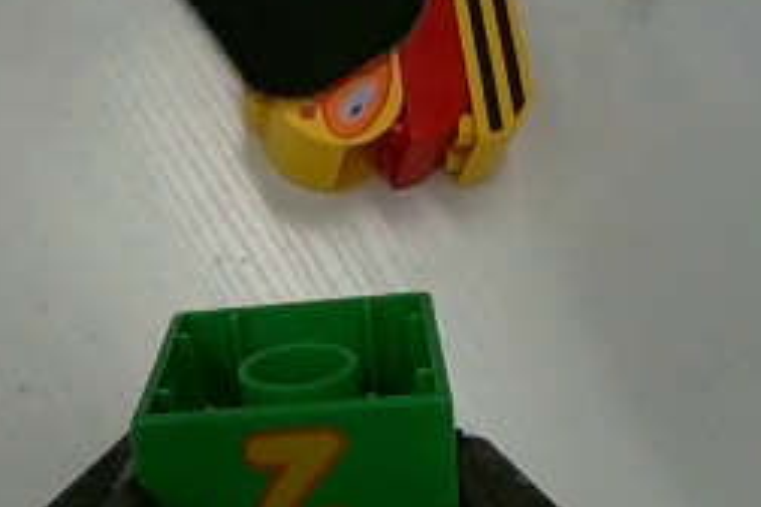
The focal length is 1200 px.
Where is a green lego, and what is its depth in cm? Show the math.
Position in the image: (291, 424)
Edges: (137, 460), (453, 434)
Apparent size = sqrt((453 - 137)**2 + (460 - 434)**2) = 317 px
Actual size ~ 3.1 cm
Distance = focal length * actual size / apparent size = 1200 * 3.1 / 317 = 11.7 cm
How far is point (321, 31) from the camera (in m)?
0.08
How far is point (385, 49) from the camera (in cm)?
7.9
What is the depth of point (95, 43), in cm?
37.4
